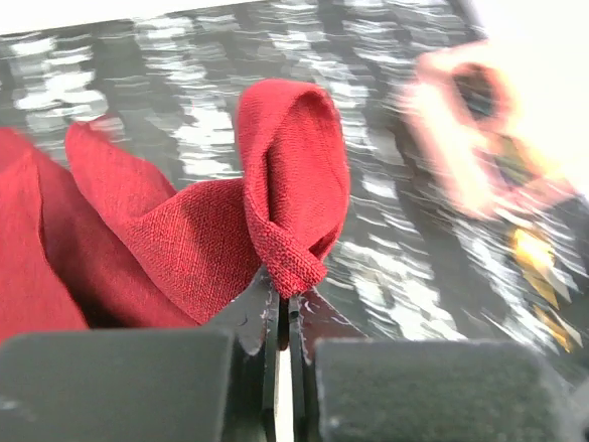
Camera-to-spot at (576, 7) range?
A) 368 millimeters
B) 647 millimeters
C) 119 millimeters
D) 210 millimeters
B) 647 millimeters
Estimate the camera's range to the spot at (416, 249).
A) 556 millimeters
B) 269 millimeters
A) 556 millimeters
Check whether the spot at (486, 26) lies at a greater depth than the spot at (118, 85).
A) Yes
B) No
A) Yes
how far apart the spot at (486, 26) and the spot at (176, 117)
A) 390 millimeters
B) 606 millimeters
B) 606 millimeters
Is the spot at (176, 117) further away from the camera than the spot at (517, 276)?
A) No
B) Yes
A) No
